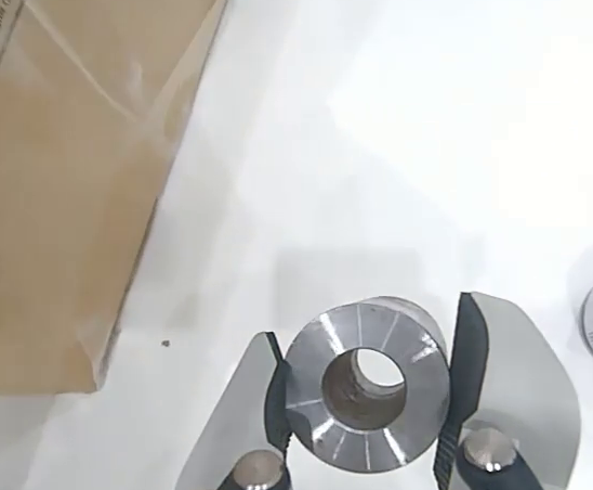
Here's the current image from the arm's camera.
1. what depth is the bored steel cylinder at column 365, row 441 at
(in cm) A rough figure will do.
10 cm
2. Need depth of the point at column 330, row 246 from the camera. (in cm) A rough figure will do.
25 cm
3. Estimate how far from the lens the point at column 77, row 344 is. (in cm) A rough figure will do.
23 cm
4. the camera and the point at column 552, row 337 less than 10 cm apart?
No
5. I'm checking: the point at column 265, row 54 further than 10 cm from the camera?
Yes
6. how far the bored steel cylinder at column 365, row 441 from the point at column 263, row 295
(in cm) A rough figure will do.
15 cm
